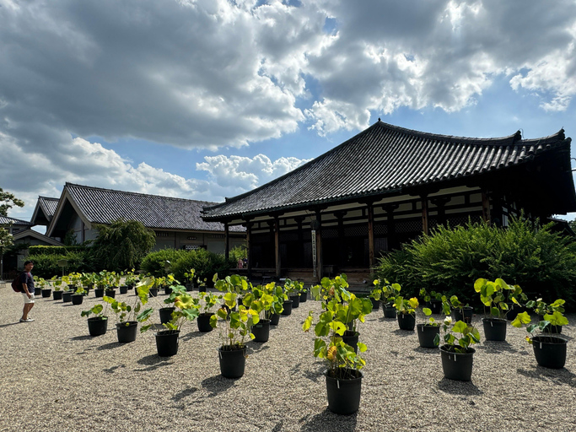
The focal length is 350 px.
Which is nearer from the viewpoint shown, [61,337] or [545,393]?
[545,393]

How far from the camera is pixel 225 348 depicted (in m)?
4.09

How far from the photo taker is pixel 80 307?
10094 millimetres

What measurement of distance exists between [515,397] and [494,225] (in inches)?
224

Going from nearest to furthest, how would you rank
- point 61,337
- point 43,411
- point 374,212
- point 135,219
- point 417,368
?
point 43,411, point 417,368, point 61,337, point 374,212, point 135,219

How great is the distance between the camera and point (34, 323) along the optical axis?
7.77m

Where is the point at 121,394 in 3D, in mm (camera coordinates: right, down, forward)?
(-1651, 1776, 3489)

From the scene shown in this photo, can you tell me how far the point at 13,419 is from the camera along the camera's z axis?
3.05m

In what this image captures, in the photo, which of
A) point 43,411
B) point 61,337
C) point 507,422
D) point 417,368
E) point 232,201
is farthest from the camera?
point 232,201

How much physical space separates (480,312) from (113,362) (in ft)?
21.8

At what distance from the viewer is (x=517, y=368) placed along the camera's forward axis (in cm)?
389

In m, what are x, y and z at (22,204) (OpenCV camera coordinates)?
(-13.31, -0.58, 17.71)

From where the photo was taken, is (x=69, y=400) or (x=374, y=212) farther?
(x=374, y=212)

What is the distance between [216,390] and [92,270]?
70.4 feet

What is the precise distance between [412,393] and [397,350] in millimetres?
1529

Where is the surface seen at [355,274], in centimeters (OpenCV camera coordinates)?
(237, 205, 1204)

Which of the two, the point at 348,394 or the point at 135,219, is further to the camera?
the point at 135,219

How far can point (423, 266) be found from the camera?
26.1 ft

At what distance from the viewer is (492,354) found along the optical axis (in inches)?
173

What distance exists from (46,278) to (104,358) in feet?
60.9

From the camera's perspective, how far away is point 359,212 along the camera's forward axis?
13352 millimetres

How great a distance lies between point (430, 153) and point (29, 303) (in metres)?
12.5

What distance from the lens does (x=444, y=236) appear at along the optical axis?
8.14m
